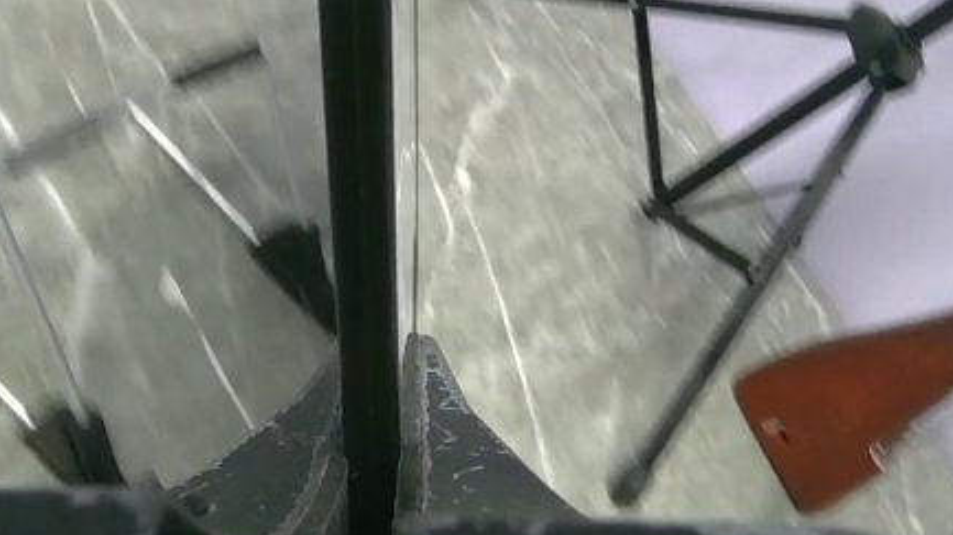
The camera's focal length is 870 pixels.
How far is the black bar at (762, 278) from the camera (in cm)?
53.0
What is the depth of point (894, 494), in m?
0.69
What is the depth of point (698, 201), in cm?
75.4
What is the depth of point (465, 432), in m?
0.10
